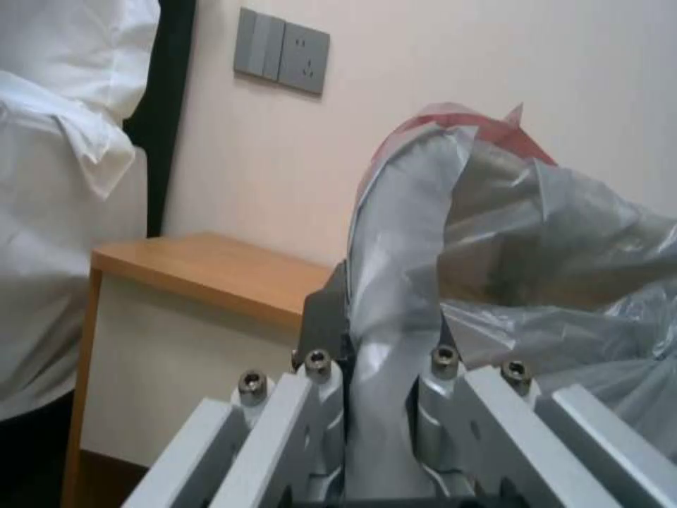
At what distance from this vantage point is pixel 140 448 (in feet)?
1.216

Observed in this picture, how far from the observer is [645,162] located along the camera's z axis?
1.984 feet

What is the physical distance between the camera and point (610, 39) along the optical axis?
1.938 feet

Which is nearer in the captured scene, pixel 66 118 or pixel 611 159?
pixel 66 118

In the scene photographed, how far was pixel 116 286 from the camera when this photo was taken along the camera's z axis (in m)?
0.352

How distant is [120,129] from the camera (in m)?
0.521

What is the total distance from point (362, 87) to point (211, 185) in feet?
1.031

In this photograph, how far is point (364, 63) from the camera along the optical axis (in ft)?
2.047

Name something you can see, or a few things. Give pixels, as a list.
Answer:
- film [565, 282]
- table [211, 271]

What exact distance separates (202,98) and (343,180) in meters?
0.291

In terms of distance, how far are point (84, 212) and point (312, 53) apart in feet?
1.371

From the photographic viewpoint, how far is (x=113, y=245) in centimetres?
37.3

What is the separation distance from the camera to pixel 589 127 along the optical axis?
606mm

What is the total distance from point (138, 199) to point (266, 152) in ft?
0.732

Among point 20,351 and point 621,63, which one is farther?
point 621,63

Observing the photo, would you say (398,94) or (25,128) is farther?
(398,94)

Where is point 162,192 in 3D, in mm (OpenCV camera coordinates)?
(-328, -92, 644)

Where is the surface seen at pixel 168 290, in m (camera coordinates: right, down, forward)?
(-0.164, 0.023, 0.333)
